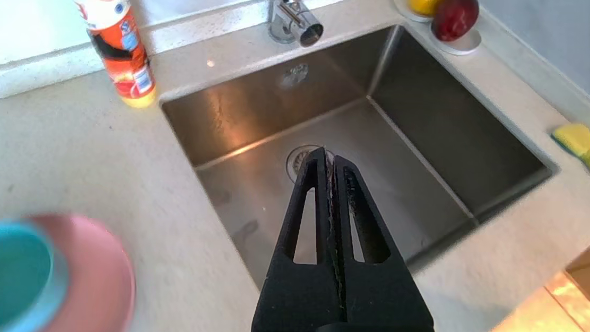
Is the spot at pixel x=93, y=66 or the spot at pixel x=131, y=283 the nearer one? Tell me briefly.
The spot at pixel x=131, y=283, by the look of it.
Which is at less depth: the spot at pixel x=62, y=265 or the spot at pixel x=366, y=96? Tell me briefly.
Pretty sure it's the spot at pixel x=62, y=265.
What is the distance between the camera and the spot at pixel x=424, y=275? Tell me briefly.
43.4 cm, roughly.
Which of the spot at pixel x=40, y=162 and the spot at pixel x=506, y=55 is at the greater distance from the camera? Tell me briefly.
the spot at pixel x=506, y=55
